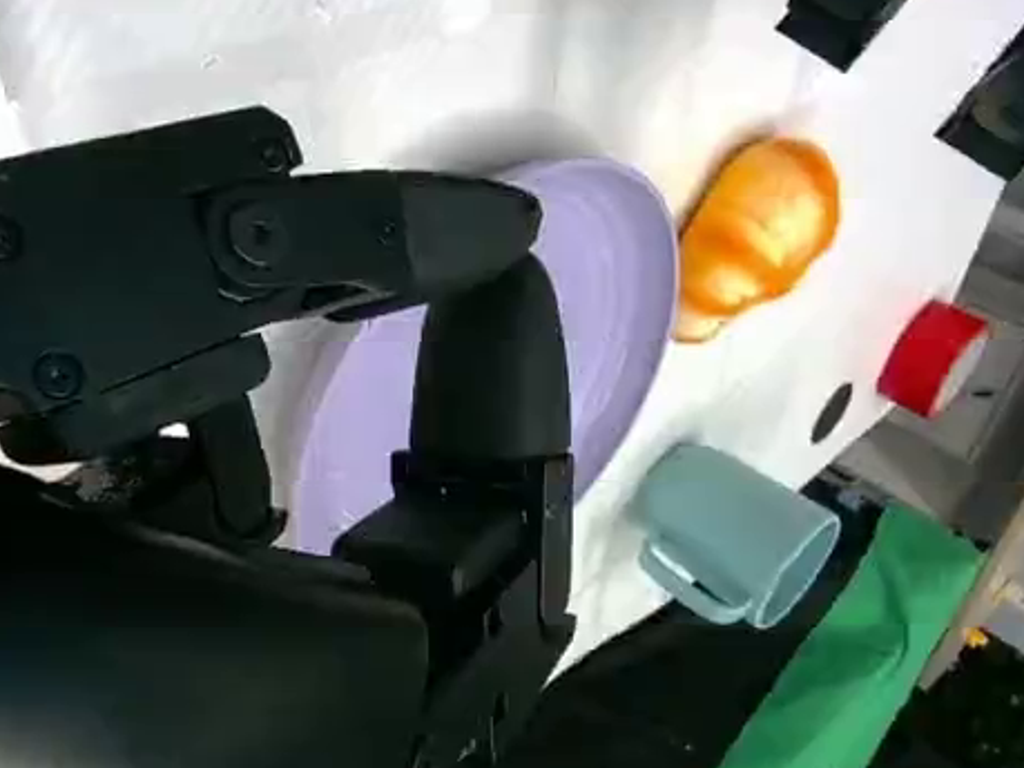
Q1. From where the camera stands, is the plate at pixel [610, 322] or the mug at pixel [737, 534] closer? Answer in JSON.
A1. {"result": "plate"}

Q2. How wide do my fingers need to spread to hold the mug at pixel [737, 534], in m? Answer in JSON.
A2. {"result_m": 0.114}

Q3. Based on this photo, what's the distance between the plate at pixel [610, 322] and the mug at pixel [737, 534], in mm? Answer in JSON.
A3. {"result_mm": 169}

